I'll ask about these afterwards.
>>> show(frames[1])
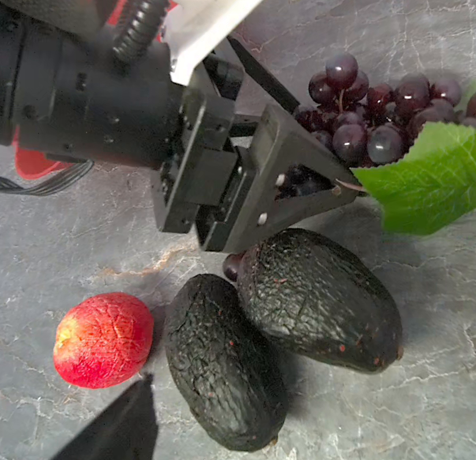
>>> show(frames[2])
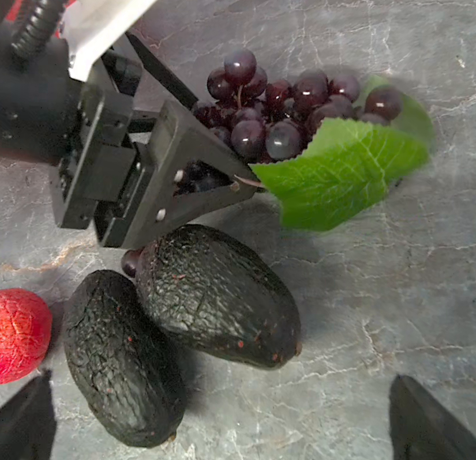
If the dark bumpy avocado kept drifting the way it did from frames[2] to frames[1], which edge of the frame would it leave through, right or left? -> right
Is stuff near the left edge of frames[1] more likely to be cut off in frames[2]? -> yes
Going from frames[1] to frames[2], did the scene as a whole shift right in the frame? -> no
